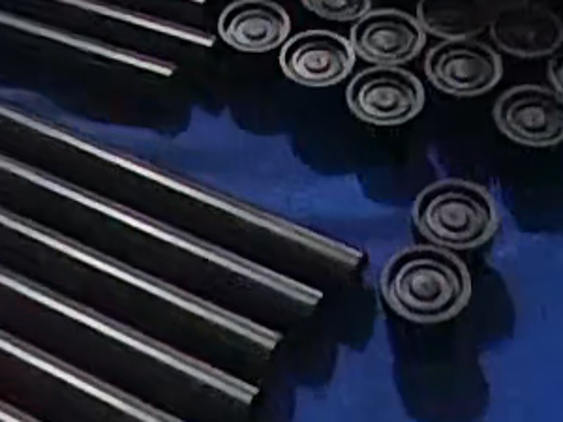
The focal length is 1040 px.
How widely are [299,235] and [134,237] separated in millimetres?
71

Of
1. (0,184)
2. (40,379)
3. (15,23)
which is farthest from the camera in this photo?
(15,23)

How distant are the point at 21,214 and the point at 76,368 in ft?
0.271

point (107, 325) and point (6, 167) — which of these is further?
point (6, 167)

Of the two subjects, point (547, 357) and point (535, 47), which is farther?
point (535, 47)

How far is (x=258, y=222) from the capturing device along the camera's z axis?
17.76 inches

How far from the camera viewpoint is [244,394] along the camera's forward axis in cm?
40.8

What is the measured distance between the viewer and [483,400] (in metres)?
0.418

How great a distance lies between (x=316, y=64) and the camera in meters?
0.486

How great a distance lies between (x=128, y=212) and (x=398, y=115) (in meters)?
0.129

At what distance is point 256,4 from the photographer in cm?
50.8

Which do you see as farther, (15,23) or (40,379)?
(15,23)

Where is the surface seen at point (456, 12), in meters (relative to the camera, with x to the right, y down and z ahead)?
(0.083, -0.095, 0.495)

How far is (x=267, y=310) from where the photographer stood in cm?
42.9

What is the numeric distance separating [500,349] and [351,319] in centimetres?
6.0

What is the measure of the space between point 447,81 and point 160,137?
0.450 ft

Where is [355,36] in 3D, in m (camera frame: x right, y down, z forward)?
(0.035, -0.083, 0.493)

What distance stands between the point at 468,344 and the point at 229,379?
9.6 cm

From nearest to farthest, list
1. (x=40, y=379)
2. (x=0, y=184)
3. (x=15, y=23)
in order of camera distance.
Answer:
(x=40, y=379) < (x=0, y=184) < (x=15, y=23)

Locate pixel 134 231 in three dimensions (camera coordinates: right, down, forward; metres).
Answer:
(-0.064, 0.009, 0.452)

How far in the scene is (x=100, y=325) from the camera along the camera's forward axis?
0.427m

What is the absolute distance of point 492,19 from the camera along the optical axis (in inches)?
19.34

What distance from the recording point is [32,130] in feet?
1.578
